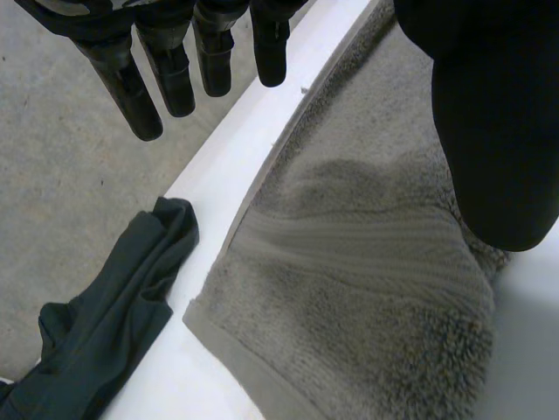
| camera-to-spot at pixel column 108, row 285 distance | 328 mm |
| the spot at pixel column 232, row 202/the spot at pixel column 210, row 160 farther from lens | The spot at pixel column 210, row 160 |
| measured depth of the spot at pixel column 172, row 175 | 672 mm |
| viewer distance to the spot at pixel column 245, row 95 | 677 mm |
